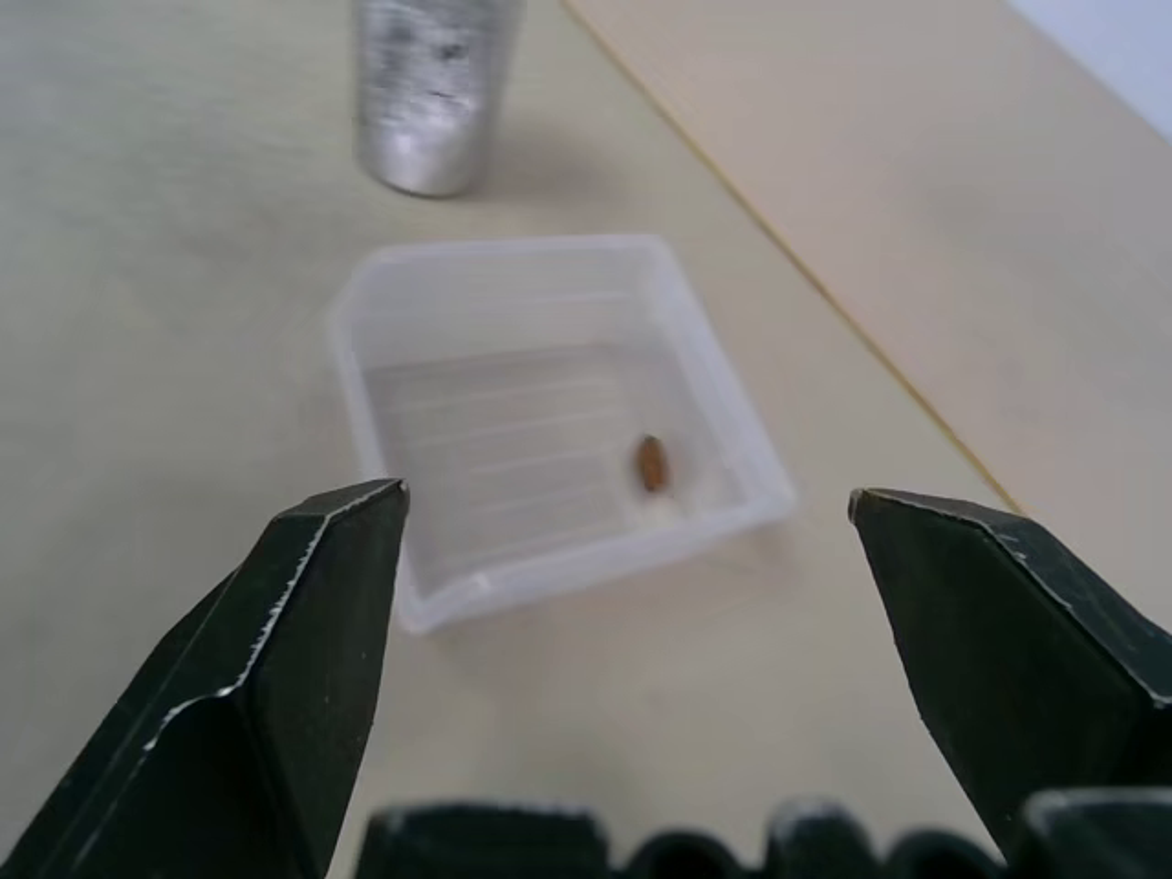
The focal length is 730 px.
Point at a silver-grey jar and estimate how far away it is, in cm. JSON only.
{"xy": [433, 55], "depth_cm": 23.6}
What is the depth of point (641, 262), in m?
0.276
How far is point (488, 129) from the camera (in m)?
0.274
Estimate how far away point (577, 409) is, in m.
0.249
